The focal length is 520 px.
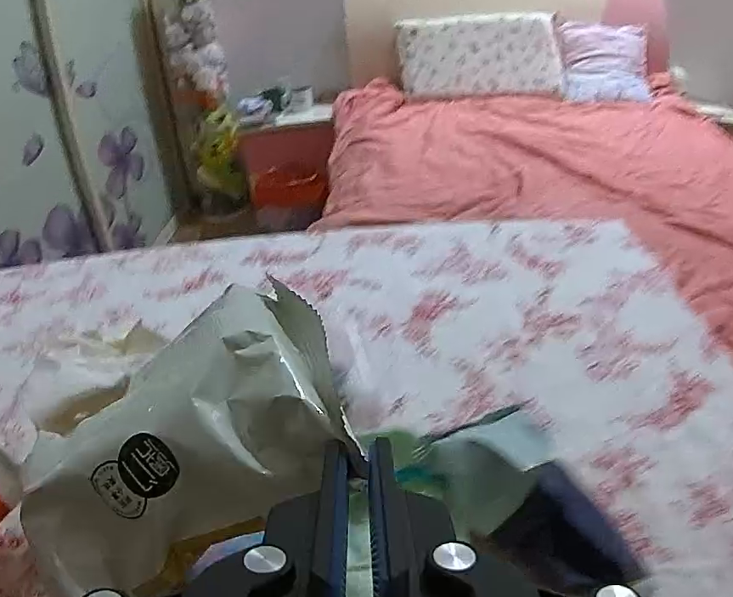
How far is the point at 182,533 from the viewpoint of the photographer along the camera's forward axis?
0.399ft

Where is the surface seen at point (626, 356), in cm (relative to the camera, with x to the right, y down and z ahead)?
(15.7, 3.3, 28.9)

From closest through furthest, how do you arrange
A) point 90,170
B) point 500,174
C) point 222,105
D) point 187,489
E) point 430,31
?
point 187,489
point 500,174
point 90,170
point 430,31
point 222,105

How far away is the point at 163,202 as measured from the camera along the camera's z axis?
7.232 ft

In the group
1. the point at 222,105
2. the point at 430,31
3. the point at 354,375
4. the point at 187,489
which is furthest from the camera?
the point at 222,105

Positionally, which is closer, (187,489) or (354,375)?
(187,489)

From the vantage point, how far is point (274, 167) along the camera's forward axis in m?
2.06

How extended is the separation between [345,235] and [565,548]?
33.6 centimetres

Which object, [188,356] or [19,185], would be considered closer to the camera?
[188,356]

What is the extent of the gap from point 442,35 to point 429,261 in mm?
1819

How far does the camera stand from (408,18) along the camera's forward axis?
6.431ft

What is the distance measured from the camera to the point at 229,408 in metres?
0.12

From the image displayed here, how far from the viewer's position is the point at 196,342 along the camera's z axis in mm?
138

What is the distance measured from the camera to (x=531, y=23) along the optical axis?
1.87 meters

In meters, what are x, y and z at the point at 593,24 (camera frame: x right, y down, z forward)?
(0.979, -1.200, 1.911)

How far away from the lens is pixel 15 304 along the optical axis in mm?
415

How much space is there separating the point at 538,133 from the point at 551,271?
1.36m

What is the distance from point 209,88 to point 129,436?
86.75 inches

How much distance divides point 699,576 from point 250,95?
2386mm

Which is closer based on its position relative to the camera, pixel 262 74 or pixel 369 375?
pixel 369 375

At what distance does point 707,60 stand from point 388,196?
6.825ft

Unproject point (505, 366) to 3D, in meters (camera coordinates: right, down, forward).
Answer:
(0.080, 0.038, 0.294)

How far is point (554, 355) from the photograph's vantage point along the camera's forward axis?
29.8cm
